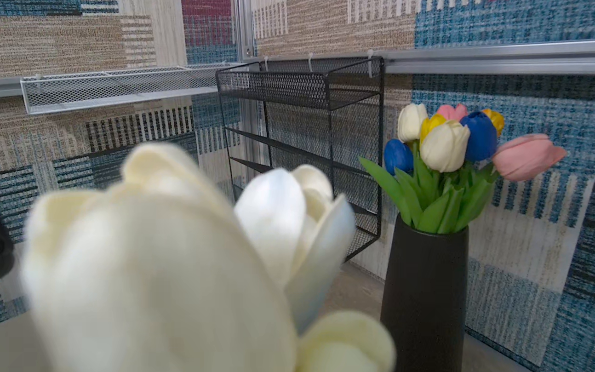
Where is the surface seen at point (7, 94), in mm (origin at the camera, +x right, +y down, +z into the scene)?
(-508, -150, 454)

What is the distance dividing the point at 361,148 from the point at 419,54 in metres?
0.19

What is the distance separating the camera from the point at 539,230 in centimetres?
47.1

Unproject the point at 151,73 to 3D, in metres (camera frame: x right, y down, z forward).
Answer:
(-0.306, -0.222, 0.599)

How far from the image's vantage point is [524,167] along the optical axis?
315 millimetres

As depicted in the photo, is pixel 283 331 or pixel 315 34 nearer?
pixel 283 331

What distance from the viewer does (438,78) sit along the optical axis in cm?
49.6

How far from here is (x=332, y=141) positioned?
0.65m

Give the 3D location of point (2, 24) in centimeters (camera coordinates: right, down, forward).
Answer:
(-51.3, -26.4, 44.3)

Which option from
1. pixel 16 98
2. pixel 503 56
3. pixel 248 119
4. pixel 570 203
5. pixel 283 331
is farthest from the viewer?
pixel 248 119

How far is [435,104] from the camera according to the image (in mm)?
513

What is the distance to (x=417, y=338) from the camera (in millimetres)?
415

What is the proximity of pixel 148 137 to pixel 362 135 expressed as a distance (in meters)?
0.47

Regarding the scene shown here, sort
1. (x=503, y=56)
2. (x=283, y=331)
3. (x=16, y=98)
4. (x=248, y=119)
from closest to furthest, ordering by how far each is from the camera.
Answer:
1. (x=283, y=331)
2. (x=503, y=56)
3. (x=16, y=98)
4. (x=248, y=119)

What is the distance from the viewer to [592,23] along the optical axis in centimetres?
37.7

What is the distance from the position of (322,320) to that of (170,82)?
2.191ft

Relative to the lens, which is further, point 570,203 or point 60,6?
point 60,6

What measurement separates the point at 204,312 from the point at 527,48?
44.0 cm

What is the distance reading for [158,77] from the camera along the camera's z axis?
61.1 cm

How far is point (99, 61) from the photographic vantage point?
0.56m

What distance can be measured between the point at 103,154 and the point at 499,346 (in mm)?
773

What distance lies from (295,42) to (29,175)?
23.69 inches
